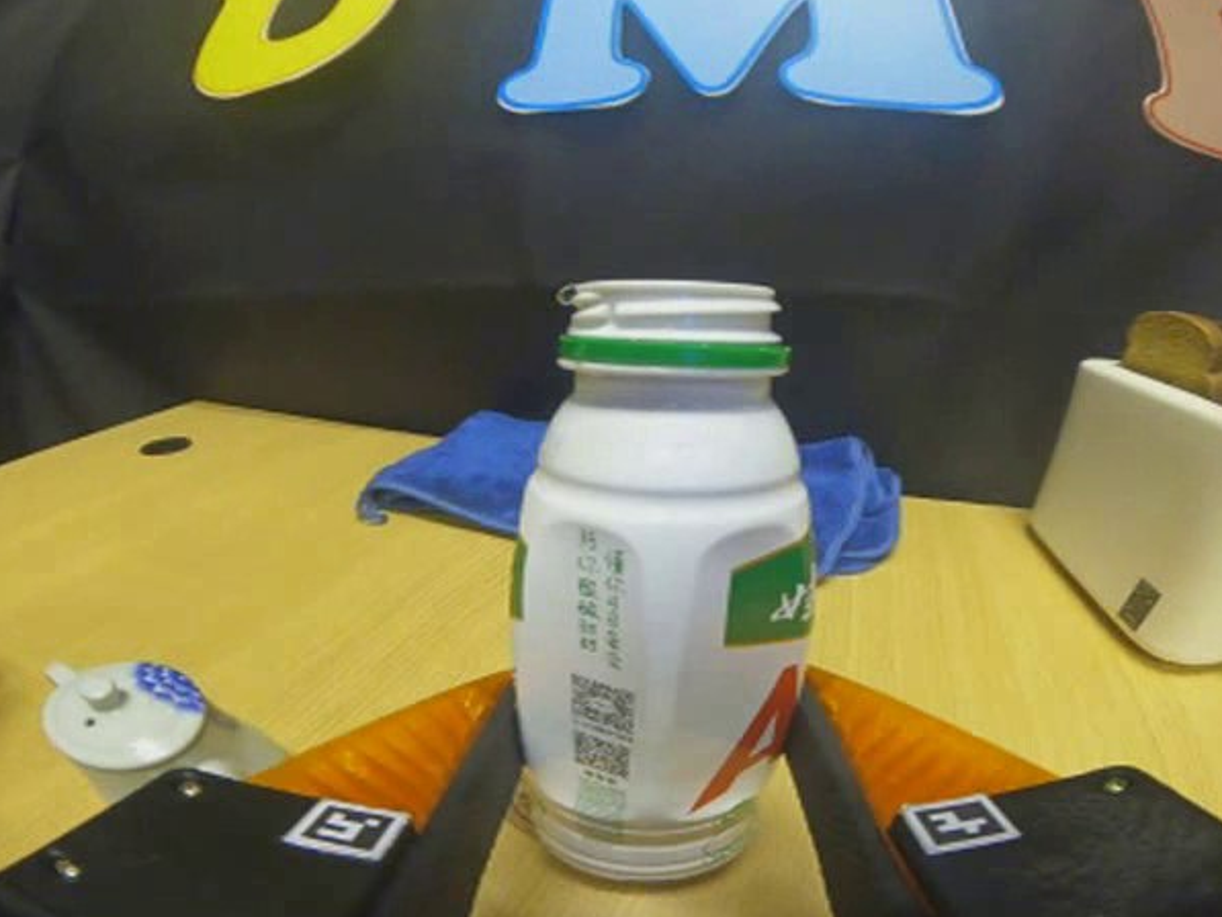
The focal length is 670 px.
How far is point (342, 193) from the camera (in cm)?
48.6
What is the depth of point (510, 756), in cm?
12.6
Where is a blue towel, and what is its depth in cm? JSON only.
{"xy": [467, 473], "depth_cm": 42.7}
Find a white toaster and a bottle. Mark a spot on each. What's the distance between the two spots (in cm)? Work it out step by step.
White toaster: at (1204, 500), depth ≈ 22.1 cm
Bottle: at (668, 551), depth ≈ 10.2 cm
Offset in the image plane ≈ 25.2 cm
Depth offset = 22.1 - 10.2 = 11.9 cm
Total distance = √(offset in the image plane² + depth offset²) = √(25.2² + 11.9²) = 27.9 cm
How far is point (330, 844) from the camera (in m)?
0.068
